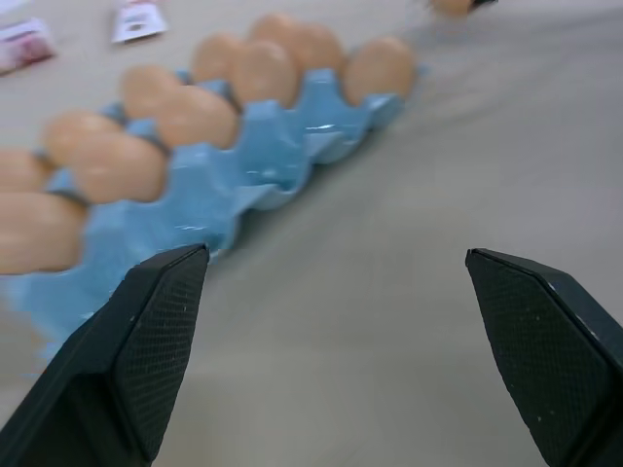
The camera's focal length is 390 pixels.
- nearest pick (the spot at pixel x=114, y=34, the spot at pixel x=96, y=169): the spot at pixel x=96, y=169
- camera-to-spot at pixel x=21, y=278 distance: 149 millimetres
- nearer the camera, the spot at pixel x=585, y=388 or the spot at pixel x=197, y=128: the spot at pixel x=585, y=388
- depth of the spot at pixel x=362, y=68: 211 millimetres
- distance camera to the spot at pixel x=90, y=253: 163 millimetres
- the spot at pixel x=96, y=169 → the spot at pixel x=362, y=68 length: 145 millimetres
